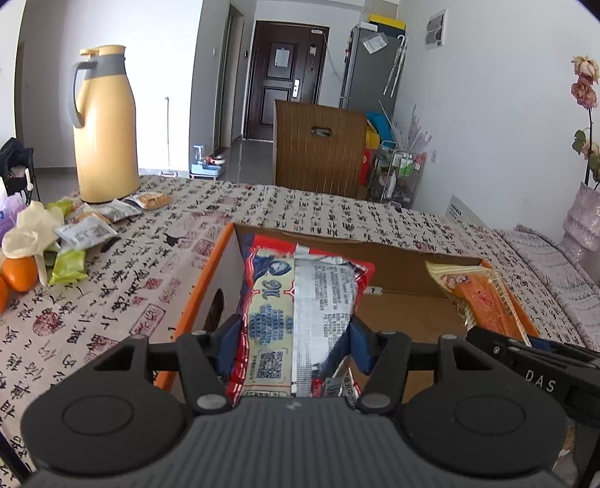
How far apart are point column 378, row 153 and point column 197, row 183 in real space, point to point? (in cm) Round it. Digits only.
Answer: 190
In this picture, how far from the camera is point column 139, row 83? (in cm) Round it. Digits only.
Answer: 204
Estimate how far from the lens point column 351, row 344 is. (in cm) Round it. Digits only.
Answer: 13
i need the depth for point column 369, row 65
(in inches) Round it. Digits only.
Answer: 91
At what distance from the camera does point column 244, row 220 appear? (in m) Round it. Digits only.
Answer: 0.45
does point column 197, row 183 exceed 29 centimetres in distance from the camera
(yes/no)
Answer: yes
